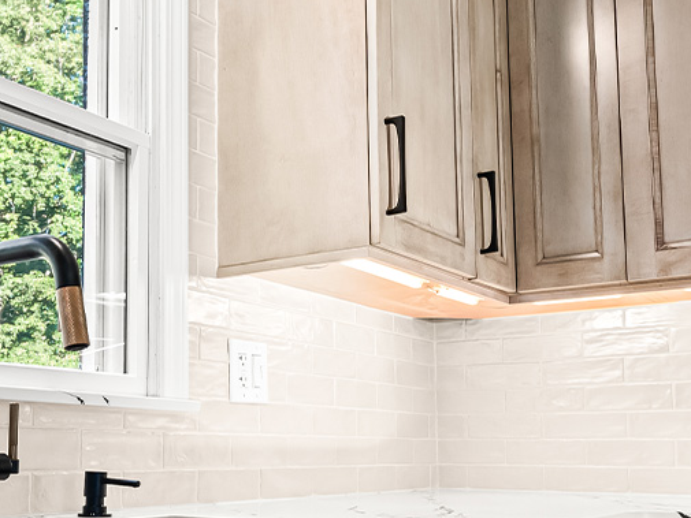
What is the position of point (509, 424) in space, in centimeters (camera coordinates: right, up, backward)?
(45, -47, -268)

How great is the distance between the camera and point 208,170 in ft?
6.51

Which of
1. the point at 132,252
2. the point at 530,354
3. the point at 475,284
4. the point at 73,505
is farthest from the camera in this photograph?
the point at 530,354

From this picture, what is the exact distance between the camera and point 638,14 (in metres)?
2.41

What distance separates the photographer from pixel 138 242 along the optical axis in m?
1.82

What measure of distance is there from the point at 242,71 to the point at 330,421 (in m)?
0.83

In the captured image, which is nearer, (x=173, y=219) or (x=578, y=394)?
(x=173, y=219)

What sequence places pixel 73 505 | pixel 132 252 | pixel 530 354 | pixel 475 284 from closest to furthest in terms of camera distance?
pixel 73 505 → pixel 132 252 → pixel 475 284 → pixel 530 354

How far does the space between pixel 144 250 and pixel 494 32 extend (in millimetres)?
1122

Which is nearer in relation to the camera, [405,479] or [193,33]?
[193,33]

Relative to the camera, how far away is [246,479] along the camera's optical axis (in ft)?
6.26

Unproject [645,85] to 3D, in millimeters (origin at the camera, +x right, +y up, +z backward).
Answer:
(688, 396, -2375)

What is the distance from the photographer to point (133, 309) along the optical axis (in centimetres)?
178

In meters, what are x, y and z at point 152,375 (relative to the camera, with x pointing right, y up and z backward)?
(-0.37, -0.22, -1.75)

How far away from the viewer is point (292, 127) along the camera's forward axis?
1.92 m

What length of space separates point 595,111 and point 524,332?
63 centimetres

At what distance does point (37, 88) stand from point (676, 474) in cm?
179

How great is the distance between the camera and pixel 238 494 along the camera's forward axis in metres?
1.88

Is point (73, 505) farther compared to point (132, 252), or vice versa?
point (132, 252)

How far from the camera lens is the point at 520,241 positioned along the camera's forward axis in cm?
245

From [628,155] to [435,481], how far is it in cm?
102

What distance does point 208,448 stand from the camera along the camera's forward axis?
71.7 inches

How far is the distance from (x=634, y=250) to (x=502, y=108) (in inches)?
18.6
